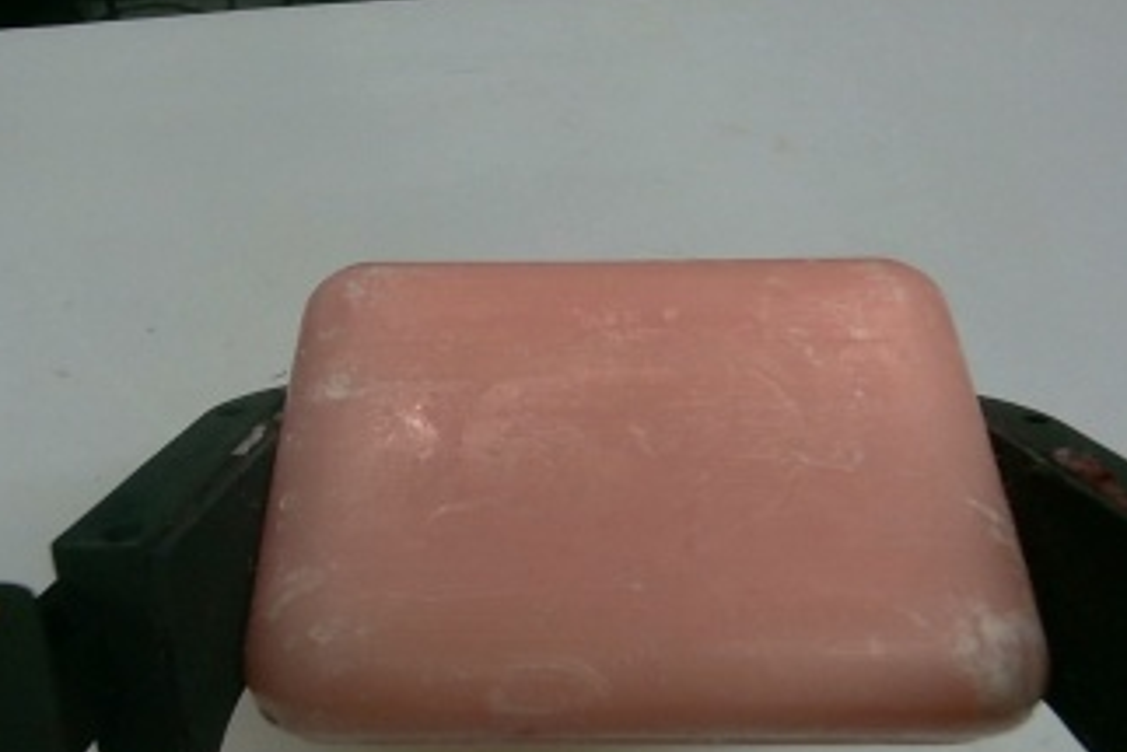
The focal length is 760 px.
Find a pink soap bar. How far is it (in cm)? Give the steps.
Pixel: (638, 529)
Opposite edges: (647, 264), (647, 739)
Span in pixels = 739 - 264 = 475 px
Actual span: about 4.9 cm
Distance from the camera = focal length * actual span / span in pixels = 760 * 4.9 / 475 = 7.8 cm
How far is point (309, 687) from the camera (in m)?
0.07
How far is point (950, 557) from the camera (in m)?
0.07
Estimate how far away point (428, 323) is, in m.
0.08
